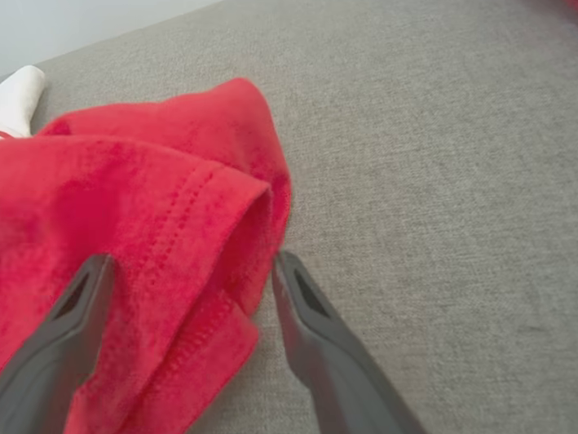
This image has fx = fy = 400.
From the camera, how far is the surface at 138,334? I need it in millimetres. -> 94 millimeters
Using depth, how far is the red hem at pixel 207,256 from the surface at 53,35? I need it in millimetres. -> 549 millimeters
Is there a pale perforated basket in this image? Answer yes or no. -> no
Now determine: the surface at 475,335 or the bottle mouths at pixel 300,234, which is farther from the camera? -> no bottle mouths in this image
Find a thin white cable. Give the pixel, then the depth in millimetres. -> not found
